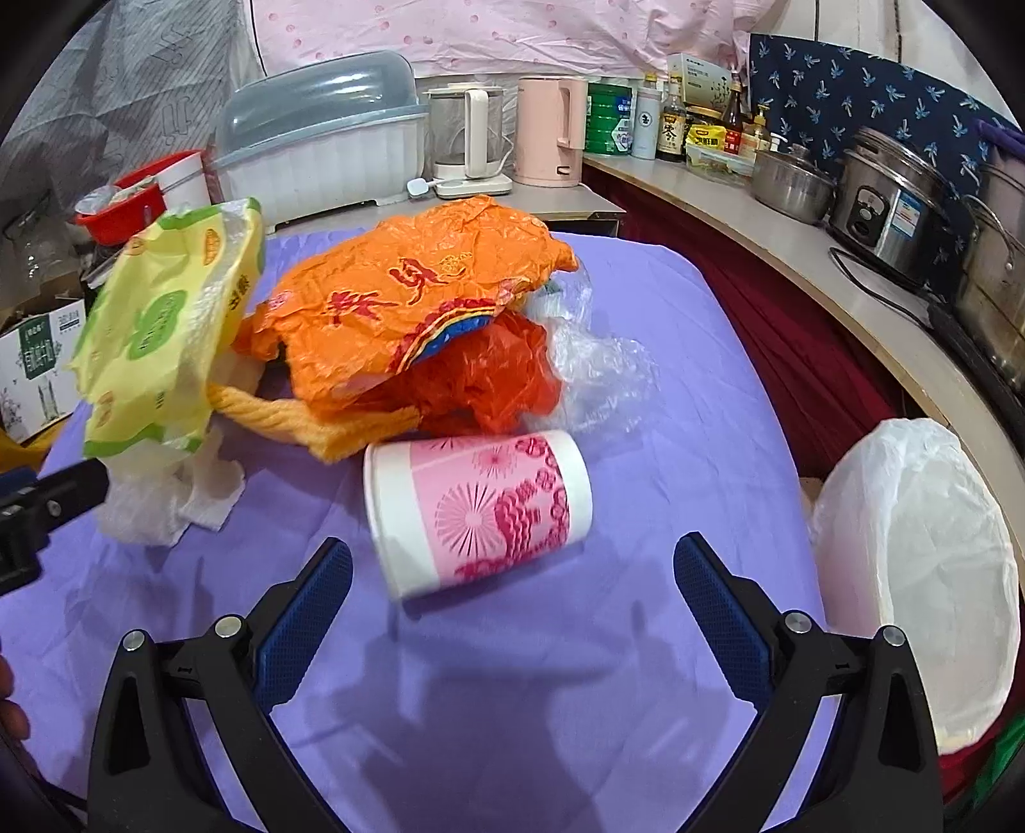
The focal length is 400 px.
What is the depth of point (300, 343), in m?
0.131
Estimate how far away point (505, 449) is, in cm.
15.7
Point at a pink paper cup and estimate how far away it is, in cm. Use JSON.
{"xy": [480, 510], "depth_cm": 14.0}
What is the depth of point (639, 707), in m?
0.132
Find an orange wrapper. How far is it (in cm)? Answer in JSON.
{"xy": [410, 295], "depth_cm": 14.8}
